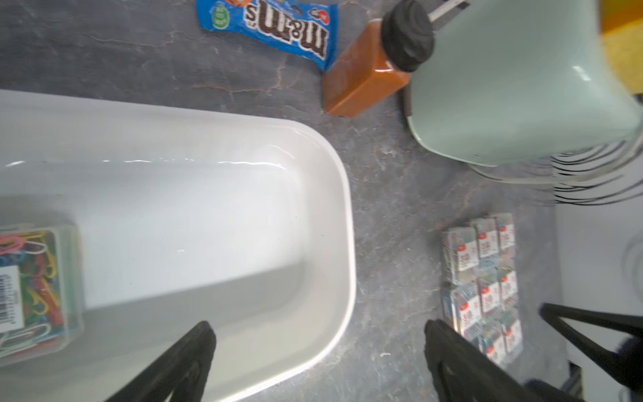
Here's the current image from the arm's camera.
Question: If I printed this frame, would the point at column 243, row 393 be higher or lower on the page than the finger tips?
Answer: In the frame, the point at column 243, row 393 appears lower than the finger tips.

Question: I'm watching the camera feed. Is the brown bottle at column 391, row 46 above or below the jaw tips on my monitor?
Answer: The brown bottle at column 391, row 46 appears above the jaw tips in the shot.

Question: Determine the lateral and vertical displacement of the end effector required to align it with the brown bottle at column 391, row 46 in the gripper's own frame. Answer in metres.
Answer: Move the gripper 0.052 m to the right and 0.109 m up.

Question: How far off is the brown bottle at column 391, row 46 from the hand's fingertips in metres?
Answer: Something like 0.175 m.

